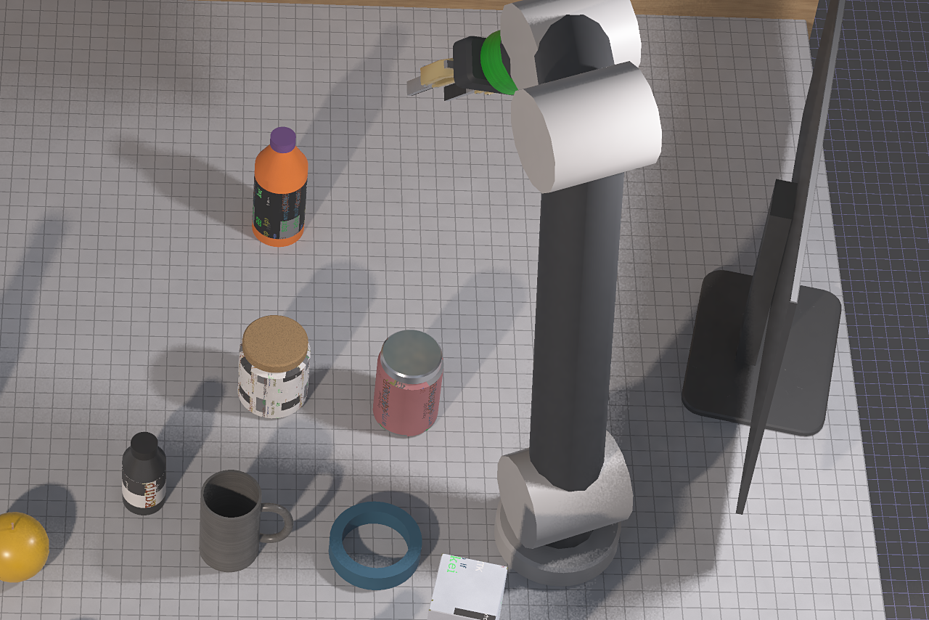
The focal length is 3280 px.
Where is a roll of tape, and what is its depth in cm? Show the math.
Position in the image: (377, 517)
Edges: (329, 545), (421, 545)
Span in pixels = 421 - 329 = 92 px
Real span: about 10.3 cm
Depth = focal length * real span / span in pixels = 3280 * 10.3 / 92 = 367.2 cm
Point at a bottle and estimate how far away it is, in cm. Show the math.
Position in the image: (279, 190)
Edges: (254, 185), (306, 188)
Span in pixels = sqrt((306 - 254)^2 + (188 - 185)^2) = 52 px
Real span: about 6.2 cm
Depth = focal length * real span / span in pixels = 3280 * 6.2 / 52 = 391.1 cm
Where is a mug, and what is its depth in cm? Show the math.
Position in the image: (234, 520)
Edges: (205, 481), (258, 551)
Span in pixels = sqrt((258 - 205)^2 + (551 - 481)^2) = 88 px
Real span: about 10.2 cm
Depth = focal length * real span / span in pixels = 3280 * 10.2 / 88 = 380.2 cm
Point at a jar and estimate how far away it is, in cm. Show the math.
Position in the image: (408, 382)
Edges: (403, 436), (413, 329)
Span in pixels = sqrt((413 - 403)^2 + (436 - 329)^2) = 107 px
Real span: about 12.8 cm
Depth = focal length * real span / span in pixels = 3280 * 12.8 / 107 = 392.4 cm
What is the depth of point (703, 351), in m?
3.876
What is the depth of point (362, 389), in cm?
381.3
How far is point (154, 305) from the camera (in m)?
3.865
